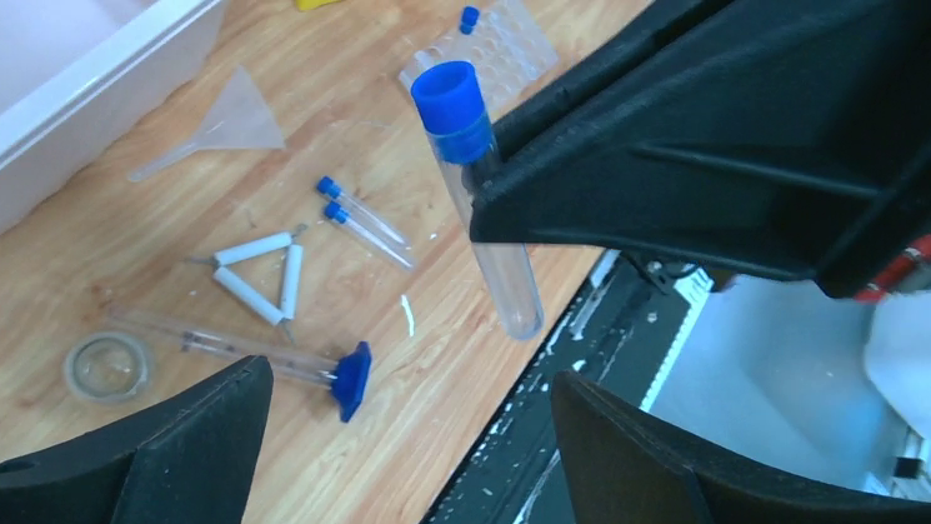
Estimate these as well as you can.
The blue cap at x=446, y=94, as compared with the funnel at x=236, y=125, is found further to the right in the image.
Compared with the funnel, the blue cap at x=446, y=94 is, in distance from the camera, closer.
